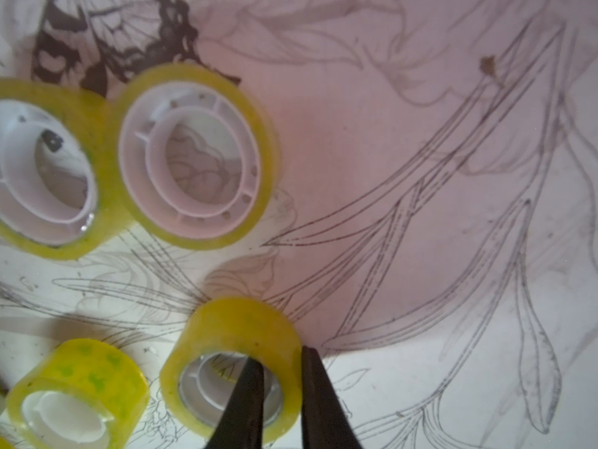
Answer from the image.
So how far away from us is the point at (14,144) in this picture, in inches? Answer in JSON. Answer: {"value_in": 2.6}
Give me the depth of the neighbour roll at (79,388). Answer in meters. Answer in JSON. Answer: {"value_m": 0.090}
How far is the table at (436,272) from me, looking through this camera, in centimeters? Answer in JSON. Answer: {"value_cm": 8.7}
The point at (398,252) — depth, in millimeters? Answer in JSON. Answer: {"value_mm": 85}
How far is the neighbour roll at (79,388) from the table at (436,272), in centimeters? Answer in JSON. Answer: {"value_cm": 13.4}
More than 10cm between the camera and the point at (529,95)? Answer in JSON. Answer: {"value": false}
